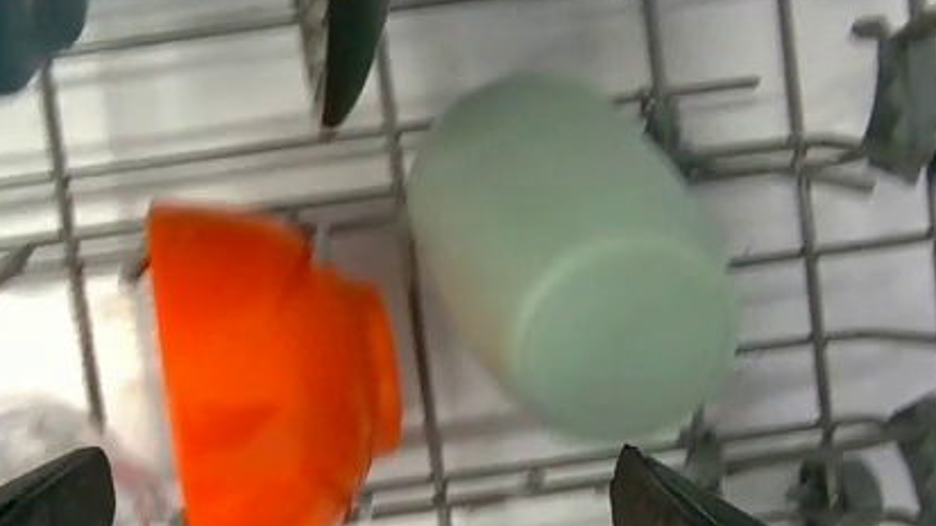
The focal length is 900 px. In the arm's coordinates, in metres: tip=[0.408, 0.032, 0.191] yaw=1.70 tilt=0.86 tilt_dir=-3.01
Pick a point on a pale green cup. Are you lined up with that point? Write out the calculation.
Pale green cup: pixel (569, 252)
Spot straight below the gripper: (374, 425)
Offset right in the image: about 0.043 m
Offset up in the image: about 0.041 m
Image right, in the arm's axes = (cos(yaw), sin(yaw)) = (cos(1.70), sin(1.70)) = (-0.129, 0.992)
Image up, in the arm's axes = (-sin(yaw), cos(yaw)) = (-0.992, -0.129)
Move = offset right * image right + offset up * image up = 0.043 * (-0.129, 0.992) + 0.041 * (-0.992, -0.129) = (-0.046, 0.037) m
Target = tip + move = (0.408, 0.032) + (-0.046, 0.037) = (0.362, 0.069) m
Distance to move = sqrt((-0.046)^2 + 0.037^2) = 0.059 m
Lined up (within 0.02 m)? 0.059 >= 0.02, so no
